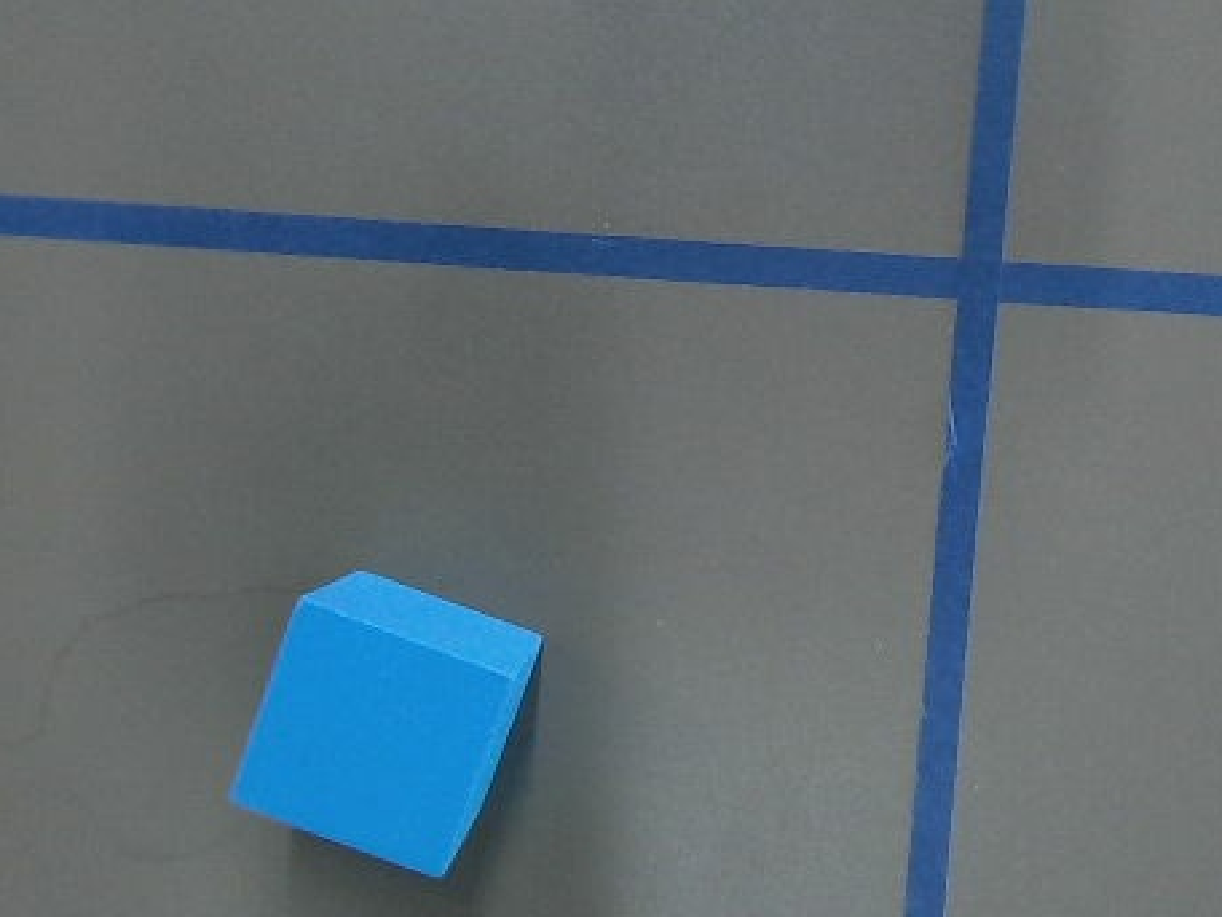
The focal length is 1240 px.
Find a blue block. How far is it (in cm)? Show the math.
Location: (395, 690)
Endpoints: (341, 840), (429, 596)
Apparent size = √((429 - 341)² + (840 - 596)²) = 259 px
Actual size ≈ 6.1 cm
Distance = focal length × actual size / apparent size = 1240 × 6.1 / 259 = 29.2 cm
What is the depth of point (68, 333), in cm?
31.8
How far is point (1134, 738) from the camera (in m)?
0.320
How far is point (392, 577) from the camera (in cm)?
32.1
